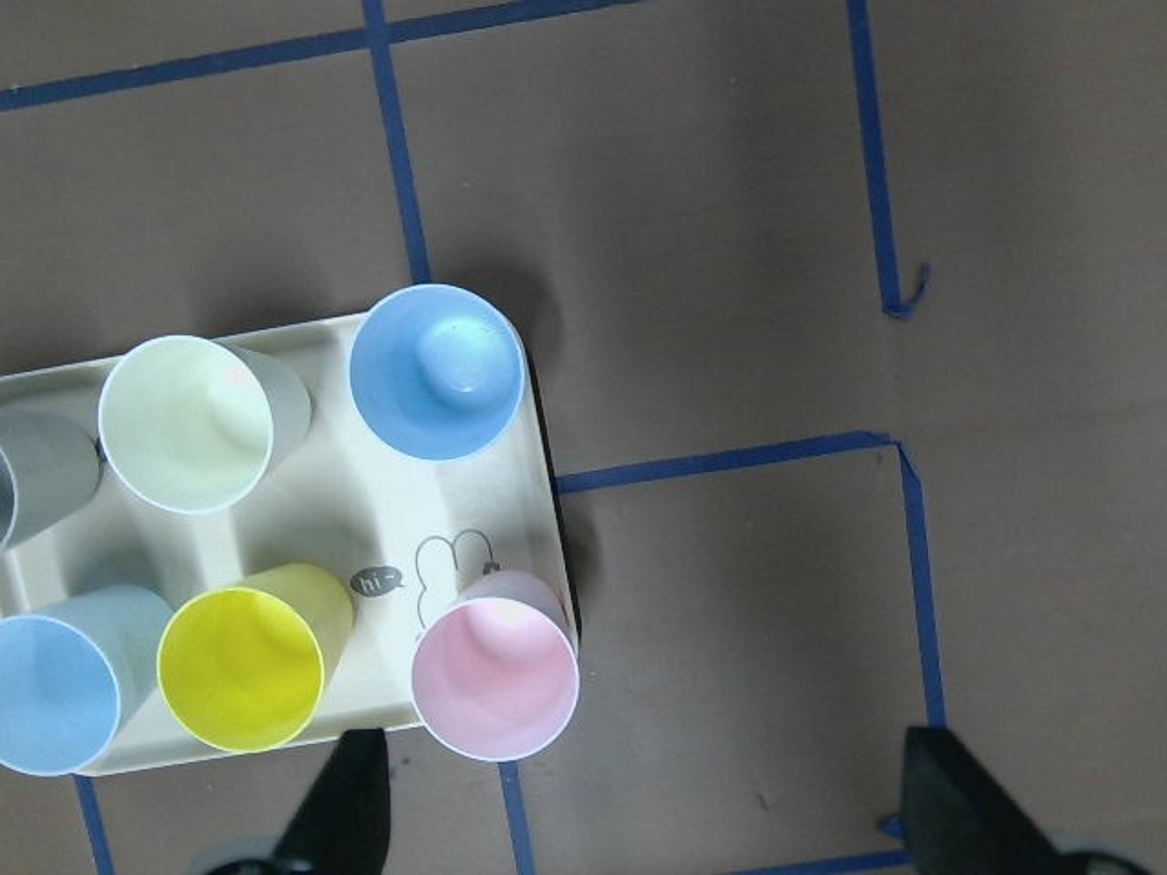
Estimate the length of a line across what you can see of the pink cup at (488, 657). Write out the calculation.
Physical span ≈ 8.2 cm
Edge pixels: (443, 612), (560, 729)
Apparent span = √((560 - 443)² + (729 - 612)²) = 165 px
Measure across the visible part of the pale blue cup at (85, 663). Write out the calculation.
Physical span ≈ 7.9 cm
Edge pixels: (85, 595), (85, 766)
Apparent span = 766 - 595 = 171 px
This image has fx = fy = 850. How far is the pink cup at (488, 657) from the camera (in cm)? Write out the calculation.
Depth = focal length · physical span / apparent span = 850 · 8.2 / 165 = 42.2 cm
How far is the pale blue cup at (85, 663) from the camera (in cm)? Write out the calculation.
Depth = focal length · physical span / apparent span = 850 · 7.9 / 171 = 39.3 cm
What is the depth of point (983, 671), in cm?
46.5
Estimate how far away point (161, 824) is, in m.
0.477
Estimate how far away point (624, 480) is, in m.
0.452
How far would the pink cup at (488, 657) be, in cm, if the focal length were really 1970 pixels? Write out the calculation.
Depth = focal length · physical span / apparent span = 1970 · 8.2 / 165 = 97.9 cm
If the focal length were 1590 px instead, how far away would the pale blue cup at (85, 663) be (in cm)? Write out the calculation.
Depth = focal length · physical span / apparent span = 1590 · 7.9 / 171 = 73.5 cm
